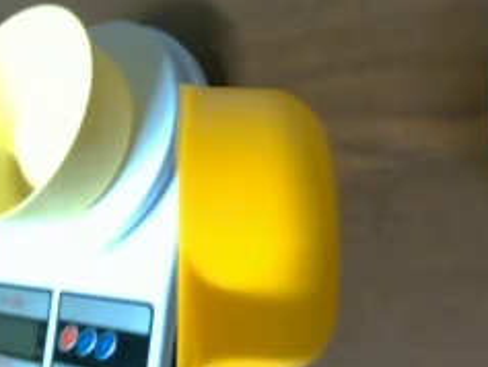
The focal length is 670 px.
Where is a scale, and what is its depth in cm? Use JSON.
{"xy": [71, 310], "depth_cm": 36.0}
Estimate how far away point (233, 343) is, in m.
0.099
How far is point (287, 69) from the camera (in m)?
0.350
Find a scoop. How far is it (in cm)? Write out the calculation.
Location: (258, 207)
Edges: (179, 254), (336, 257)
Apparent size = sqrt((336 - 179)**2 + (257 - 254)**2) = 157 px
True size ~ 2.5 cm
Distance = focal length * true size / apparent size = 670 * 2.5 / 157 = 10.7 cm
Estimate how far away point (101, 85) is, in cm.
31.5
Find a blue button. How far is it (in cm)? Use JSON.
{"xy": [108, 335], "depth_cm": 34.1}
